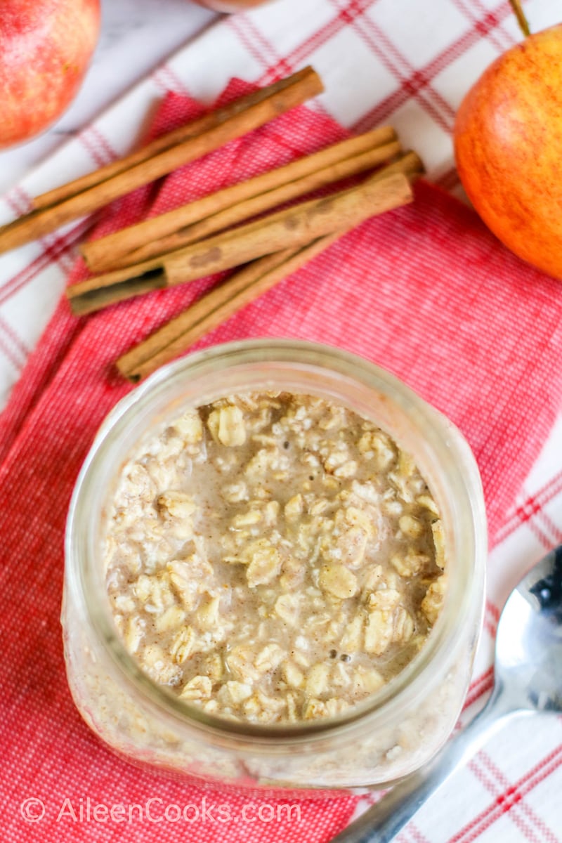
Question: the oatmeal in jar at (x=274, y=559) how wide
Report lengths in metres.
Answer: 0.065

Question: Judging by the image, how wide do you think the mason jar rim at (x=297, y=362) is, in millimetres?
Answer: 75

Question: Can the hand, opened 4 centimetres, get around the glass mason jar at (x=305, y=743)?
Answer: no

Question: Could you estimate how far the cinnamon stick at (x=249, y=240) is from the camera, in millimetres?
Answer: 319

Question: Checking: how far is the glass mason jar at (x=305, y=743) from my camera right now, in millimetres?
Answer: 264

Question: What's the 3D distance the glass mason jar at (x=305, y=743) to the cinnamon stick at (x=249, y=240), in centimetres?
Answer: 11.1

